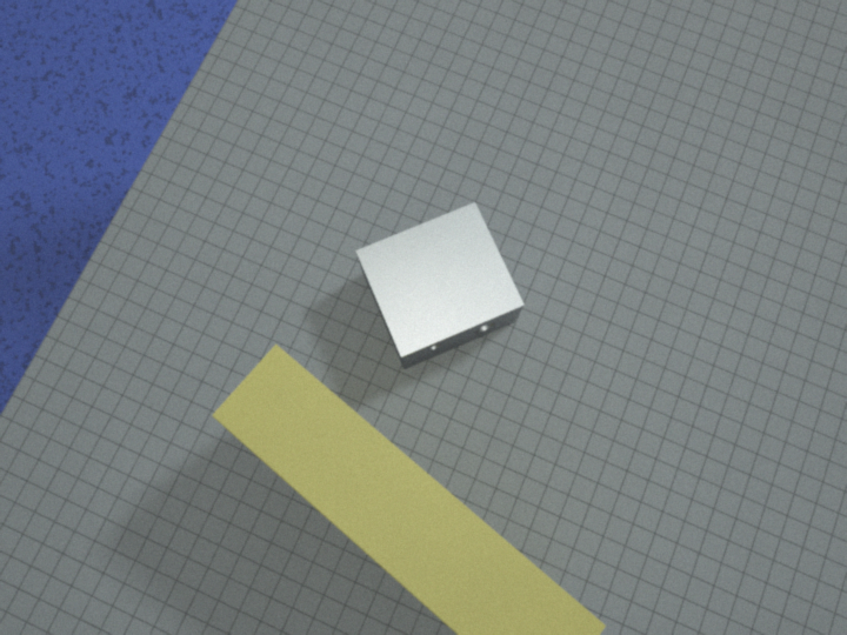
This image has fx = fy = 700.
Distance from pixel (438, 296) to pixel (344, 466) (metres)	0.111
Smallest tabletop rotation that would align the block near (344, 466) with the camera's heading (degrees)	49
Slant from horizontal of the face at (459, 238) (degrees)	0
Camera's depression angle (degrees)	77
